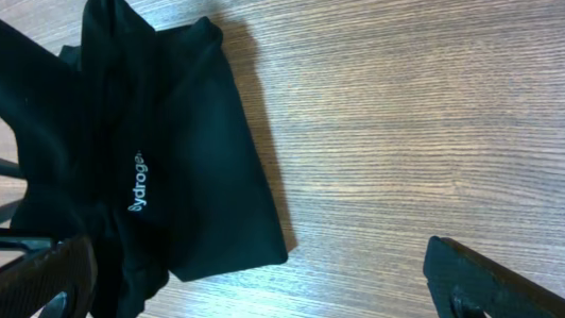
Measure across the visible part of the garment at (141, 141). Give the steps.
True size ≈ 15.1 cm
Endpoints: (25, 176), (242, 111)
Size in pixels = √((242 - 25)² + (176 - 111)²) = 227 px
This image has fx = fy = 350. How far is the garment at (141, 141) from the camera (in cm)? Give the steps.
Distance from the camera = focal length × true size / size in pixels = 350 × 15.1 / 227 = 23.3 cm
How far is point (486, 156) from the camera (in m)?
0.21
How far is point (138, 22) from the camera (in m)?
0.25
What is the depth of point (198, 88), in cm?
26.7
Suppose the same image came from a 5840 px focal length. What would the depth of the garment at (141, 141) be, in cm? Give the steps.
Distance from the camera = focal length × true size / size in pixels = 5840 × 15.1 / 227 = 388.5 cm
